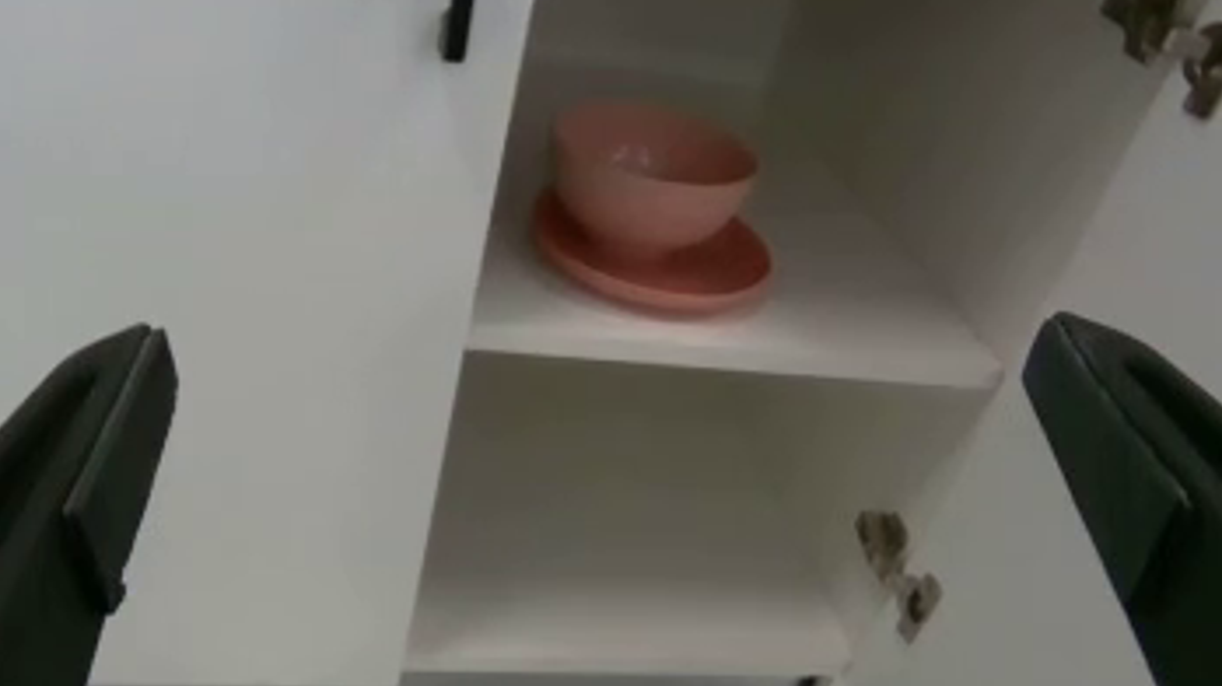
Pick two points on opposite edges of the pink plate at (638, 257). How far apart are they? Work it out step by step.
True size ≈ 15.2 cm
Opposite edges: (535, 240), (767, 278)
Size in the image = √((767 − 535)² + (278 − 240)²) = 235 px
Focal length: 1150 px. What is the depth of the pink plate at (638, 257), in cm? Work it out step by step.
Depth = focal length × true size ÷ size in the image = 1150 × 15.2 ÷ 235 = 74.4 cm
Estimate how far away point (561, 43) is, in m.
1.028
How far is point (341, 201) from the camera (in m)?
0.588
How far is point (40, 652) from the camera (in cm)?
9.5
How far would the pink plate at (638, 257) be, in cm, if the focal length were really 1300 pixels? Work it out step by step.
Depth = focal length × true size ÷ size in the image = 1300 × 15.2 ÷ 235 = 84.1 cm
